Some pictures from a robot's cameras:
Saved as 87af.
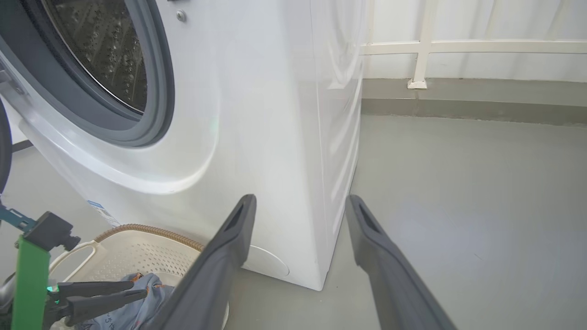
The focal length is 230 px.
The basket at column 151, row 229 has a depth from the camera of thirty-nine centimetres.
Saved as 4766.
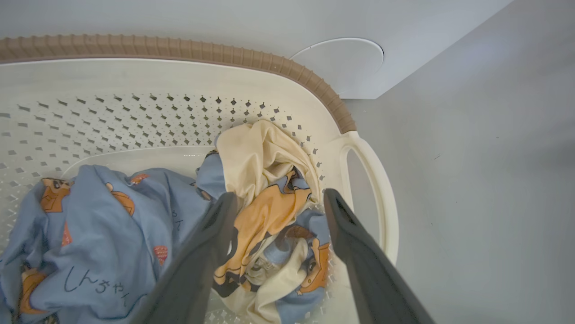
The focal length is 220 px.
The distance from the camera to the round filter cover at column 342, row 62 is twenty-two centimetres.
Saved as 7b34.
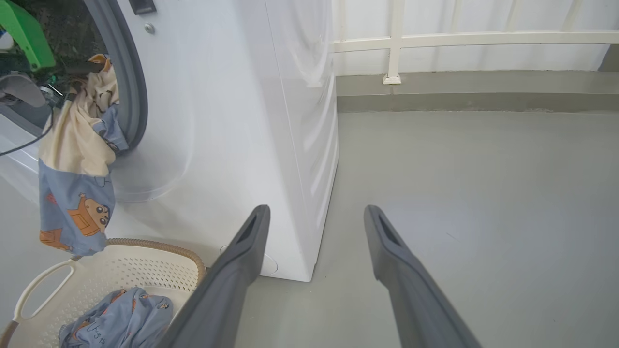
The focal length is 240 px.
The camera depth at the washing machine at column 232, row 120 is twenty-two centimetres.
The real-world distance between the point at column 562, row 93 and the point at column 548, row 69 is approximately twenty-one centimetres.
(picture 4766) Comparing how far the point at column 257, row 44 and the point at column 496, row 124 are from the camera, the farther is the point at column 496, row 124.
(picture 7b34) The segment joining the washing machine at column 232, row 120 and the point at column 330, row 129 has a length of thirty-three centimetres.
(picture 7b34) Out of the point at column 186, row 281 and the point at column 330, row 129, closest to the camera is the point at column 186, row 281.
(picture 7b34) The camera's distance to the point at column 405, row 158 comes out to sixty-nine centimetres.
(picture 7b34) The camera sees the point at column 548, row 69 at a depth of eighty-eight centimetres.
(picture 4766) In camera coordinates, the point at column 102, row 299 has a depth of sixteen centimetres.
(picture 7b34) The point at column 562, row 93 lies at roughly seventy-five centimetres from the camera.
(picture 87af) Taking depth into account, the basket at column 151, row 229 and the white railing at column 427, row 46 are ninety-seven centimetres apart.
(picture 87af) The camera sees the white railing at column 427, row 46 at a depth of seventy-seven centimetres.
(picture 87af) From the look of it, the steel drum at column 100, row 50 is forty-two centimetres from the camera.
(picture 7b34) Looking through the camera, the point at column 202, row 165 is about twenty-seven centimetres away.
